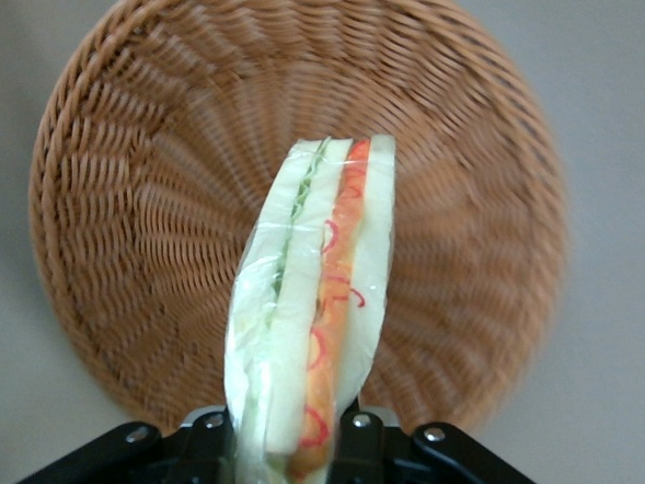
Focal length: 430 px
distance from the sandwich near (313, 310) to the point at (517, 441) - 24.1 cm
d(the point at (193, 151), the point at (358, 366)) - 19.4 cm
sensor-to-point at (517, 441) distance - 28.7 cm
spatial distance the point at (438, 380) to the point at (199, 400) - 15.6 cm
shallower of the sandwich near (313, 310) and the point at (422, 416) - The sandwich near (313, 310)
nearest to cam (the point at (298, 296)|the point at (199, 400)) - The point at (298, 296)
the point at (438, 380) distance from viewpoint - 25.2 cm
the point at (193, 151) camera range - 27.0 cm
